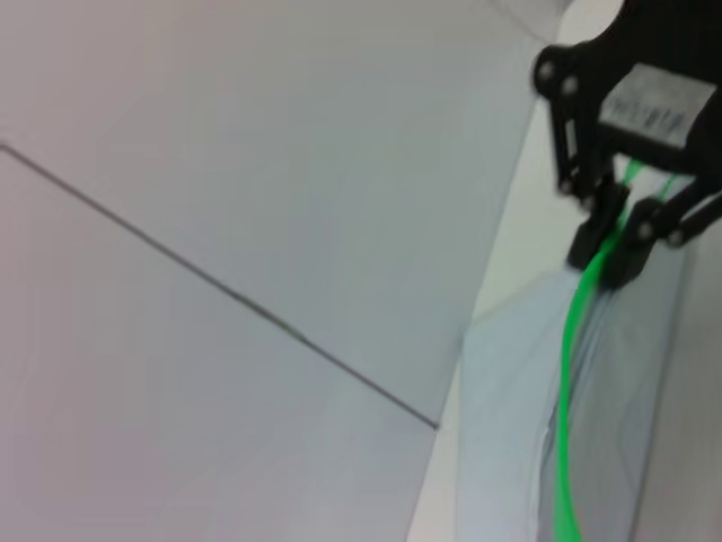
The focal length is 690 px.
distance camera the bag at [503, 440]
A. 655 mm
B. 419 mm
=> B. 419 mm
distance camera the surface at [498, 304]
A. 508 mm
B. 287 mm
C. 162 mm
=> A. 508 mm
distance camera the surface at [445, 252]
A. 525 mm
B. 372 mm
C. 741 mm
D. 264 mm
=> A. 525 mm
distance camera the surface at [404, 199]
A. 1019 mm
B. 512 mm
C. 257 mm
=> B. 512 mm
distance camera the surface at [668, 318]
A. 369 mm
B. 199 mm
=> A. 369 mm
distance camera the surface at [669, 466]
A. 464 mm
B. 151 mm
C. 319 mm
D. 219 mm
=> C. 319 mm
